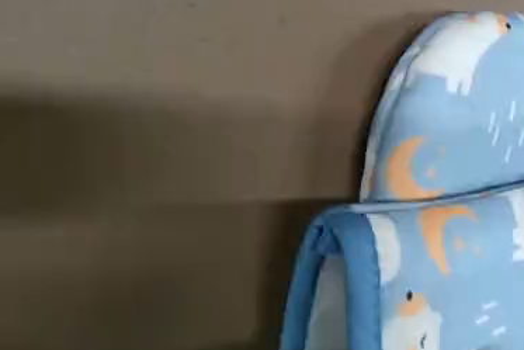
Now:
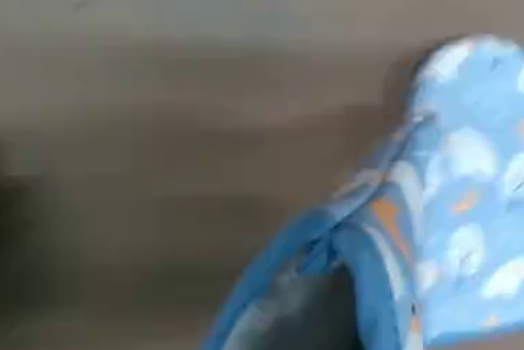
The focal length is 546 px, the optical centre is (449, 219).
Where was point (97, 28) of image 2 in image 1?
out of view
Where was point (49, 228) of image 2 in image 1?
out of view
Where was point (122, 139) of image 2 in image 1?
out of view
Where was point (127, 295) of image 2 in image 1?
out of view
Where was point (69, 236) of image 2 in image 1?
out of view
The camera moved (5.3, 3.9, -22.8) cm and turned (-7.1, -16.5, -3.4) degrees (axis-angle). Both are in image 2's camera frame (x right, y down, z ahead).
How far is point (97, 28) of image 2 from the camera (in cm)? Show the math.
In image 1: out of view, so can't triangulate
Depth ≈ 31.8 cm
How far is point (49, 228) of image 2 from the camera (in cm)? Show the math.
In image 1: out of view, so can't triangulate
Depth ≈ 34.7 cm
